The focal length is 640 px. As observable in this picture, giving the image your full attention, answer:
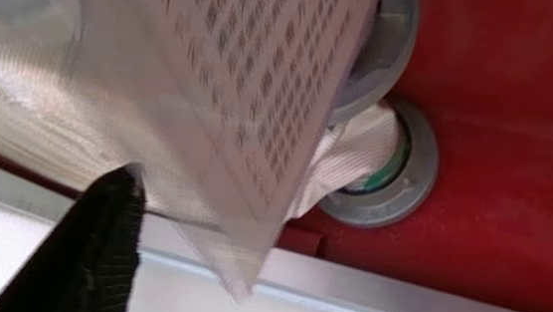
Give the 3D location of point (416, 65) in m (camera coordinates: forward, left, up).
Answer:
(0.450, -0.097, 0.062)

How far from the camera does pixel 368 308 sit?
429 millimetres

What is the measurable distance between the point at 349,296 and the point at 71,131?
8.23 inches

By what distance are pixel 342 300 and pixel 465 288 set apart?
0.362 ft

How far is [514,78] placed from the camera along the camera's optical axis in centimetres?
42.7

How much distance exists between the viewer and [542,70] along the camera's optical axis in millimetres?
407

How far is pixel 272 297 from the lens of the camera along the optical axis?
469 mm

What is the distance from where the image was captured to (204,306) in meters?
0.510

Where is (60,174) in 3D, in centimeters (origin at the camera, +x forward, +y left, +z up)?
(46.2, 15.2, -1.4)

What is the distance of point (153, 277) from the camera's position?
52.0 centimetres

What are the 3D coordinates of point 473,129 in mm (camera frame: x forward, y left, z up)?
(514, -158, 21)

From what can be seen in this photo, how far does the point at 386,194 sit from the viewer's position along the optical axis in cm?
47.7

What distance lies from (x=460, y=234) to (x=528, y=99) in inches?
4.54

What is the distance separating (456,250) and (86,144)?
0.285 meters

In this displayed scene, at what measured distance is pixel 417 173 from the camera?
1.577ft

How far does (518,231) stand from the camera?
484mm
